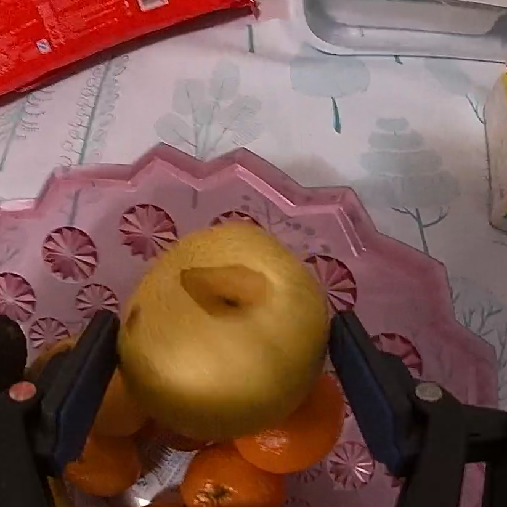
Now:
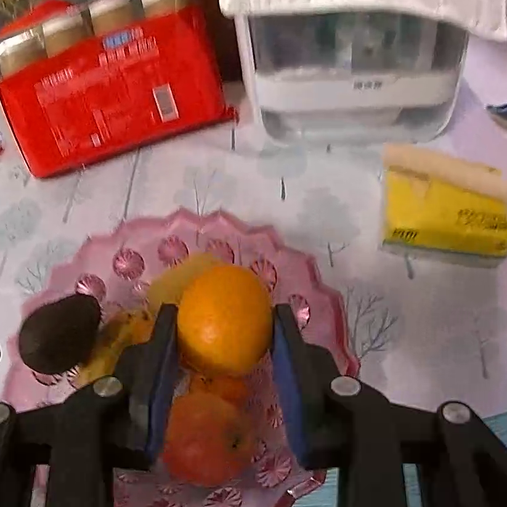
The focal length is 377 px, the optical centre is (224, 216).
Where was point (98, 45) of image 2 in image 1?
out of view
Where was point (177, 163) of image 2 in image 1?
[164, 74]
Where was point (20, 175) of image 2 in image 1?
out of view
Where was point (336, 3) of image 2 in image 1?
out of view
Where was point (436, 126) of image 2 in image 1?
out of view
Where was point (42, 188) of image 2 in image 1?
out of view
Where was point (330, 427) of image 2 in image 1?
on the gripper
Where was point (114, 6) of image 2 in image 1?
out of view
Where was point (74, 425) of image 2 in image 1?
on the gripper
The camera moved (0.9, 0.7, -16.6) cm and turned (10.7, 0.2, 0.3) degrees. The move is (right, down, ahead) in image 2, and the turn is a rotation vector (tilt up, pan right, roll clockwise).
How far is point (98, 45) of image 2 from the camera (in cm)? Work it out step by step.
Same point in image 1: out of view, so can't triangulate
Estimated depth ~ 40.5 cm
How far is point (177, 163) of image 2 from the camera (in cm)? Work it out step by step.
Same point in image 1: (164, 74)
Lens distortion: too large to triangulate
Estimated depth ~ 47.5 cm
